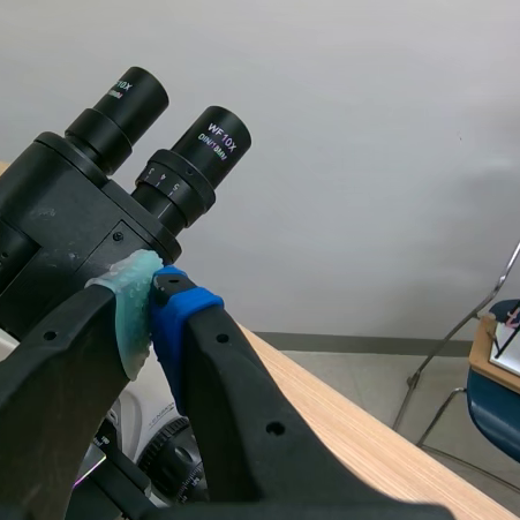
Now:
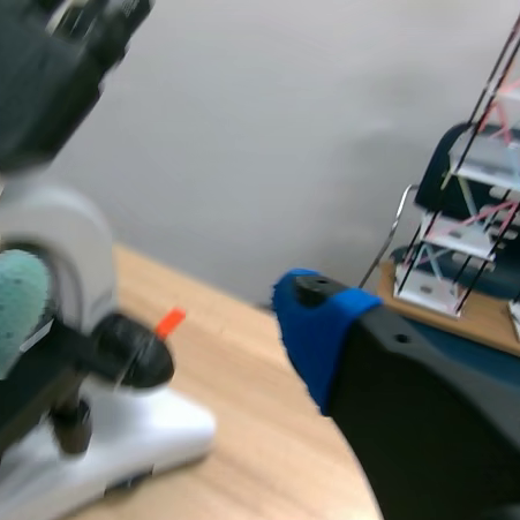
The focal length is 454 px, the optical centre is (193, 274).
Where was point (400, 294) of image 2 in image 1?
[499, 358]
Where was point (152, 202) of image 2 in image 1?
[235, 223]
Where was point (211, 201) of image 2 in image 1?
[297, 228]
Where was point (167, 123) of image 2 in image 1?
[260, 147]
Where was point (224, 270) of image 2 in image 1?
[302, 297]
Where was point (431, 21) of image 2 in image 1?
out of view
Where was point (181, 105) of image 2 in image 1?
[276, 130]
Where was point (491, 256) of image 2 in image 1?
out of view
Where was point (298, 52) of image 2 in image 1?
[411, 81]
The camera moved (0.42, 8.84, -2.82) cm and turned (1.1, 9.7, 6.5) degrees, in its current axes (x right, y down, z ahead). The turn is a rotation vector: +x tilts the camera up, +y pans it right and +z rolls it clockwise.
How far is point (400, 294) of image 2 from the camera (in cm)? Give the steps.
Match in image 1: (499, 358)
Lens distortion: too large to triangulate
Estimated depth ≈ 107.8 cm
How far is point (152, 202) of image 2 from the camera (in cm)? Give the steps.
Match in image 1: (235, 223)
Lens distortion: small
Without the rotation = (235, 223) rotated by (-1.1, -9.7, -6.5) degrees = (153, 232)
Parallax in y = 232 − 202 = 30 px
Pixels from centre = 232 − 274 = -42 px
Depth = (focal length × move down − pixels from centre × move ahead) / parallax = (454 × 8.84 − (-42) × (-2.82)) / 30 = (4013.36 − 118.44) / 30 = 3894.92 / 30 = 129.8 cm
